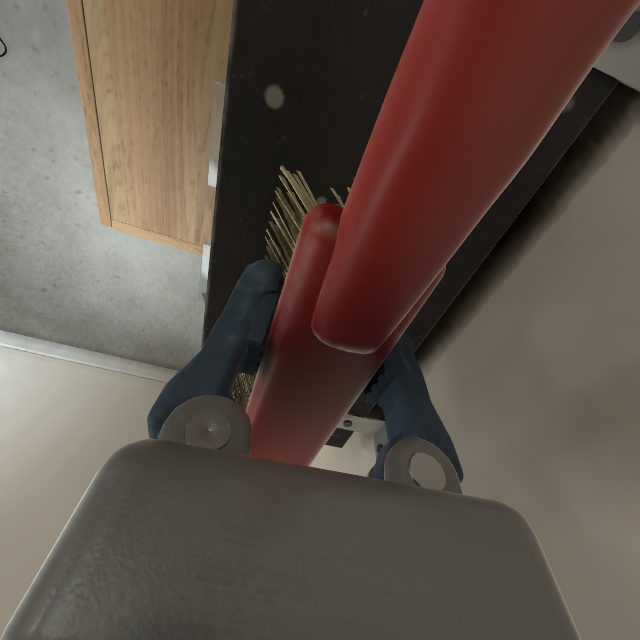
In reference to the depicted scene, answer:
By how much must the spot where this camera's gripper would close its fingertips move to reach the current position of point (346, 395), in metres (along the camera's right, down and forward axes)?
(0.008, 0.032, -0.026)

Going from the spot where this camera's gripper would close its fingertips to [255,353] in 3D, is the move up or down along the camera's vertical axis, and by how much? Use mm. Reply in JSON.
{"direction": "down", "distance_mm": 17}

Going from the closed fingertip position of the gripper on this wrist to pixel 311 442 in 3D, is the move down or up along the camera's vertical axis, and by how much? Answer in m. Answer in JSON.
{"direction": "down", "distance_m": 0.055}

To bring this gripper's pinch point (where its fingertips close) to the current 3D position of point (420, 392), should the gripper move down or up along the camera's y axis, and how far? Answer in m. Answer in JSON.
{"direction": "down", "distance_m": 0.030}

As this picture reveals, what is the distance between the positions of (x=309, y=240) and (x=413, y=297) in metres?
0.025

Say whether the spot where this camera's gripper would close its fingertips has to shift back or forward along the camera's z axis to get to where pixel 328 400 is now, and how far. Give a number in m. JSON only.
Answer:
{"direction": "back", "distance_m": 0.025}

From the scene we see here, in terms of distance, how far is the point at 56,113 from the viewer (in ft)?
3.559

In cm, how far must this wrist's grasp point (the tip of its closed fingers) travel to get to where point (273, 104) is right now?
9.3

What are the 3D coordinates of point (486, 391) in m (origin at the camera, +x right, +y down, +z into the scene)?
(0.099, 0.042, 0.179)

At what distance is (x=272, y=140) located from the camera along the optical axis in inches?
5.71

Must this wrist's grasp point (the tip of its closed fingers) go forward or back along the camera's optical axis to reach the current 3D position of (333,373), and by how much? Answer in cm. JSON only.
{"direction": "back", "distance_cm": 3.5}

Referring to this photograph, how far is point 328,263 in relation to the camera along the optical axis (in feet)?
0.212

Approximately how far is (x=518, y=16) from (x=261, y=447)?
0.130m

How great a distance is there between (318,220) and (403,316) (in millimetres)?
28

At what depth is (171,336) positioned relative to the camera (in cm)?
177.5

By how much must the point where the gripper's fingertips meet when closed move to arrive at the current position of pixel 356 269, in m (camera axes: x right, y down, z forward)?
(0.006, -0.002, -0.065)

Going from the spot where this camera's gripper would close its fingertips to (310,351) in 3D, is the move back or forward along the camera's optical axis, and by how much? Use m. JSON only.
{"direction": "back", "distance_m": 0.041}

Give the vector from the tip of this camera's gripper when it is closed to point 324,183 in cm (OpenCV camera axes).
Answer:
(0.1, -6.3, 3.4)

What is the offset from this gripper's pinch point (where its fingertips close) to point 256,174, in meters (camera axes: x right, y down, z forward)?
(-0.034, -0.067, 0.032)

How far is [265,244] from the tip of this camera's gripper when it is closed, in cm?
7.6
